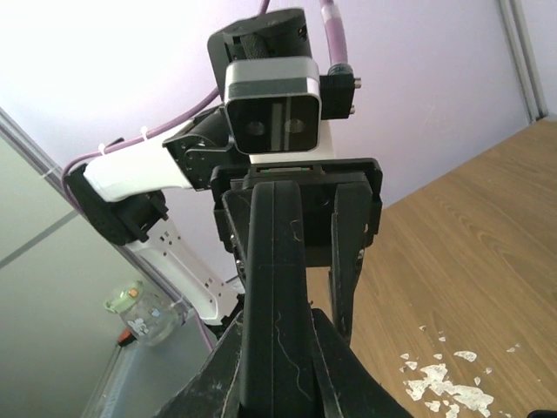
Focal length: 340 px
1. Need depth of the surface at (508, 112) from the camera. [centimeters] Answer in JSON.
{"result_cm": 79.6}
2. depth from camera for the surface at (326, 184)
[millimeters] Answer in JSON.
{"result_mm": 185}
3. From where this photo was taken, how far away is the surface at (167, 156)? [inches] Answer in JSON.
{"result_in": 12.9}
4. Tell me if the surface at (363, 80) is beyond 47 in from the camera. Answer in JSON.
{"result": false}
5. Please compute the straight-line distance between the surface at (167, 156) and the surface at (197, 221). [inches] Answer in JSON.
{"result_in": 21.9}
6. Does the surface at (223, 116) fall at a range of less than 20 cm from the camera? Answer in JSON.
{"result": false}
